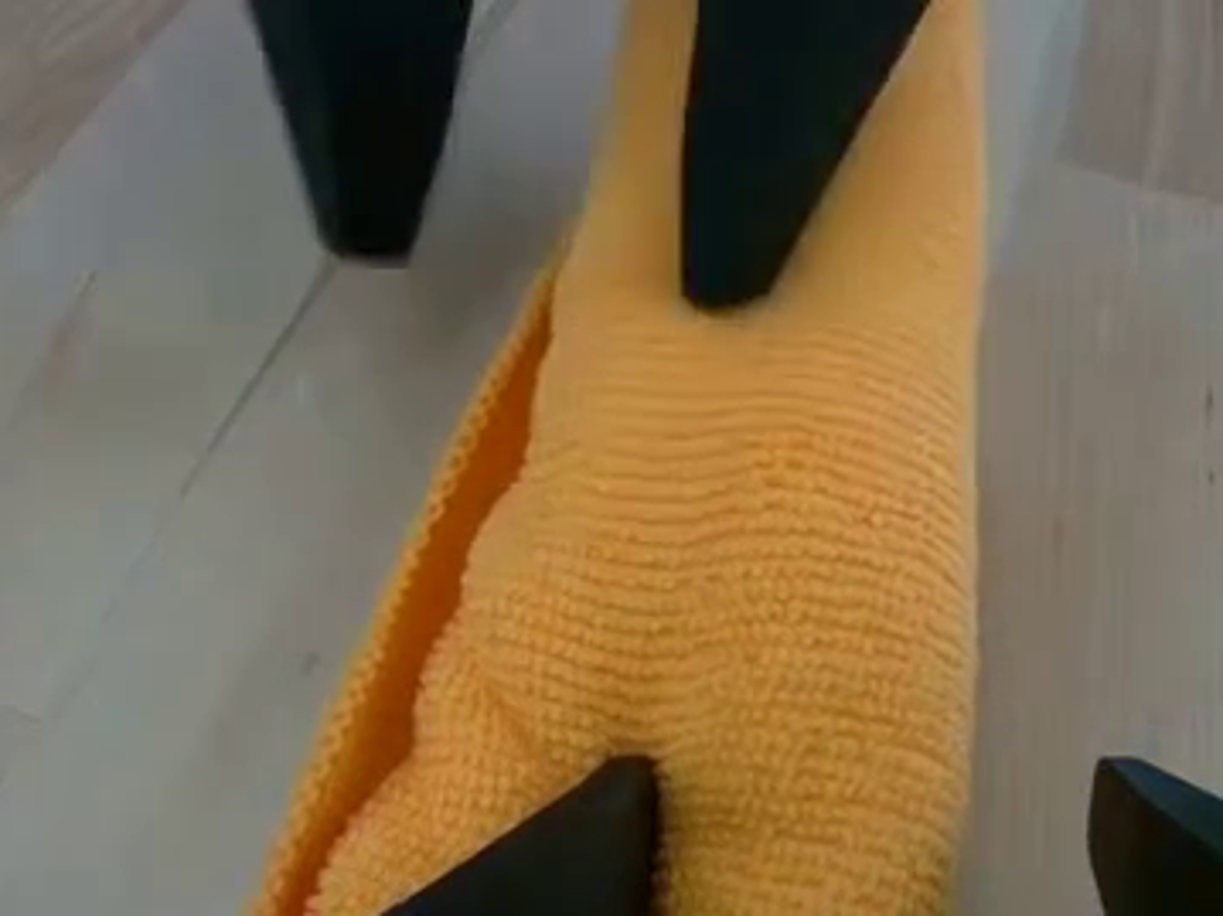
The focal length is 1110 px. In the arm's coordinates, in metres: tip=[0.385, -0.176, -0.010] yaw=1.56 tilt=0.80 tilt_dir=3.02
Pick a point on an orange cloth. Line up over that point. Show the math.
Orange cloth: at (679, 594)
Where the gripper would land: (864, 812)
Offset right in the image ≈ -0.019 m
Offset up in the image ≈ 0.018 m
Image right, in the arm's axes = (cos(yaw), sin(yaw)) = (cos(1.56), sin(1.56)) = (0.011, 1.000)
Image up, in the arm's axes = (-sin(yaw), cos(yaw)) = (-1.000, 0.011)
Move = offset right × image right + offset up × image up = -0.019 × (0.011, 1.000) + 0.018 × (-1.000, 0.011) = (-0.018, -0.019) m
Goal = tip + move = (0.385, -0.176) + (-0.018, -0.019) = (0.367, -0.195) m
Distance to move = √((-0.018)² + (-0.019)²) = 0.026 m
Lined up before moving (within 0.02 m)? 0.026 ≥ 0.02, so no
